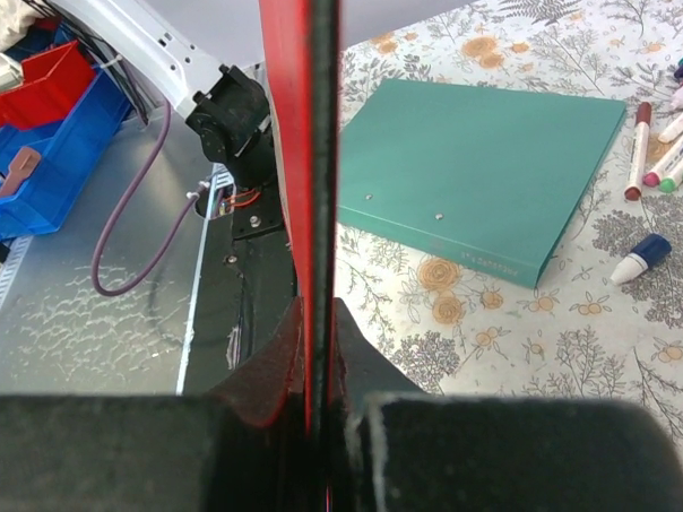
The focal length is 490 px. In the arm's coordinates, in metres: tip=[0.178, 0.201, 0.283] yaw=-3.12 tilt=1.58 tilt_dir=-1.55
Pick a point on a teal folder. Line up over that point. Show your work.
Teal folder: at (472, 158)
Going straight down, the gripper lands at: (463, 505)
Gap right in the picture ≈ 0.071 m
Gap up in the picture ≈ 0.332 m
Picture right, in the arm's axes = (cos(yaw), sin(yaw)) = (cos(-3.12), sin(-3.12)) = (-1.000, -0.022)
Picture up, in the arm's axes = (-sin(yaw), cos(yaw)) = (0.022, -1.000)
Move = gap right · picture right + gap up · picture up = 0.071 · (-1.000, -0.022) + 0.332 · (0.022, -1.000) = (-0.064, -0.334) m
Goal = tip + move = (0.178, 0.201) + (-0.064, -0.334) = (0.114, -0.133) m
Length of the move = √((-0.064)² + (-0.334)²) = 0.340 m
Lined up before the move (within 0.02 m)? 0.340 ≥ 0.02, so no
